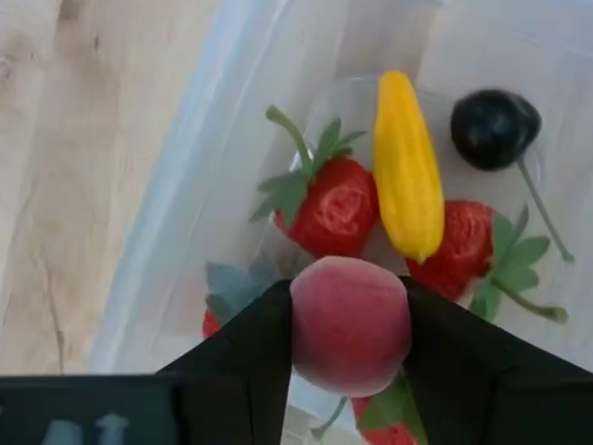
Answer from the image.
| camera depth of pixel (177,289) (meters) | 0.15 |
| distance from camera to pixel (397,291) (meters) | 0.09 |
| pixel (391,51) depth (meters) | 0.13 |
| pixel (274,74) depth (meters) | 0.14 |
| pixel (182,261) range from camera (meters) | 0.15 |
